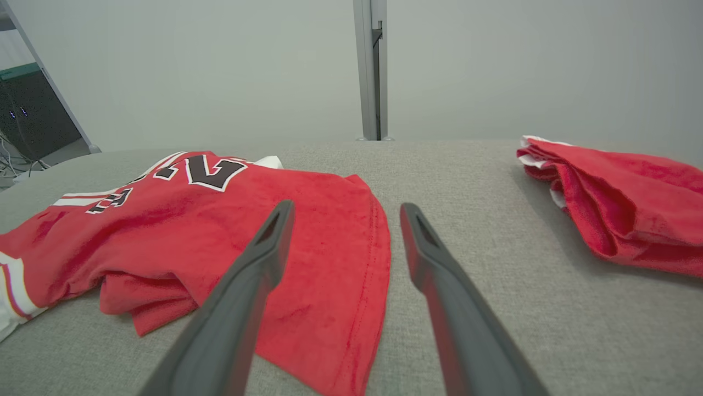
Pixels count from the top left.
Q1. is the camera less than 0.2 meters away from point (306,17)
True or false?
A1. false

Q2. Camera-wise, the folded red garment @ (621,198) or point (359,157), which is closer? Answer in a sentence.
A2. From the camera's viewpoint, the closer of the folded red garment @ (621,198) and point (359,157) is the folded red garment @ (621,198).

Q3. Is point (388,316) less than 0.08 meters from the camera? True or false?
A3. false

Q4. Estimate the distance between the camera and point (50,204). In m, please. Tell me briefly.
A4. The camera sees point (50,204) at a depth of 0.328 meters.

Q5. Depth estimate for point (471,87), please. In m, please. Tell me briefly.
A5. The scene depth at point (471,87) is 0.580 meters.

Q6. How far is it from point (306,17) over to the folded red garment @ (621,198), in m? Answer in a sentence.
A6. The segment joining point (306,17) and the folded red garment @ (621,198) has a length of 0.611 meters.

